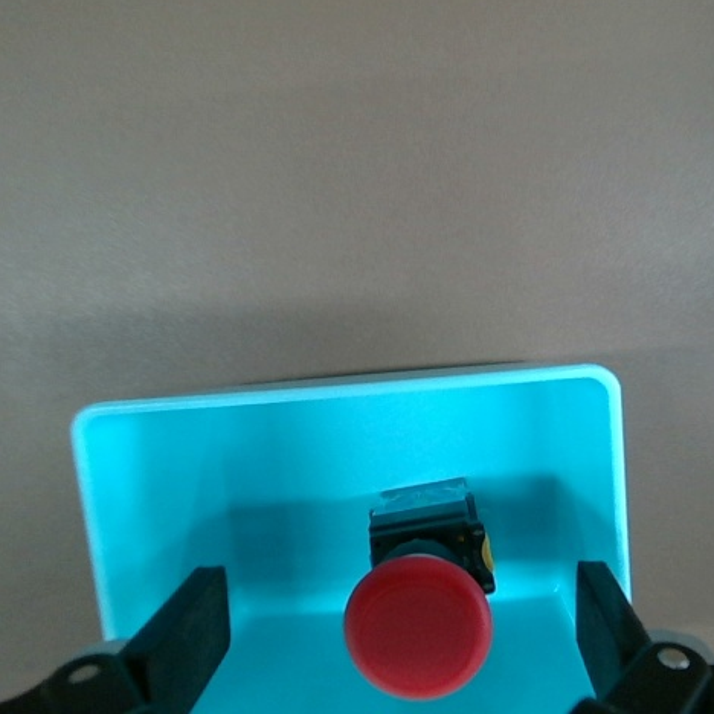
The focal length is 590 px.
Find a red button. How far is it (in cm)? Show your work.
Location: (418, 615)
Endpoints: (345, 627), (492, 627)
Apparent size = 492 - 345 = 147 px
Real size ≈ 3.7 cm
Distance from the camera = focal length × real size / apparent size = 590 × 3.7 / 147 = 14.9 cm
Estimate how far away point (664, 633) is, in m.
0.225
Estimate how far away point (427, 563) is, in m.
0.151
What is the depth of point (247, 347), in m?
0.221
